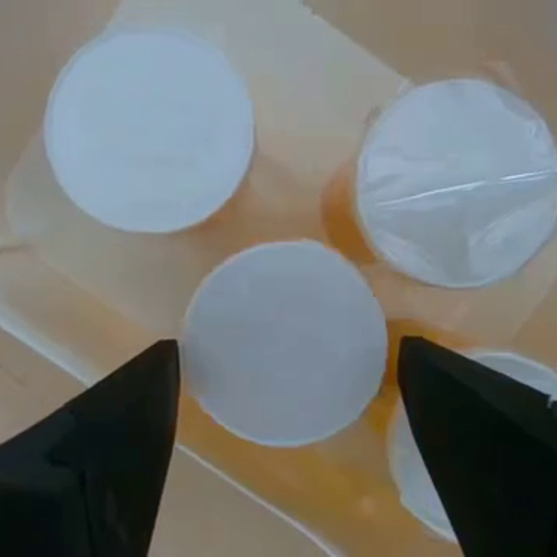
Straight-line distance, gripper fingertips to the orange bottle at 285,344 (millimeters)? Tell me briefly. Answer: Measured at the fingertips, my distance to the orange bottle at 285,344 is 8 millimeters.
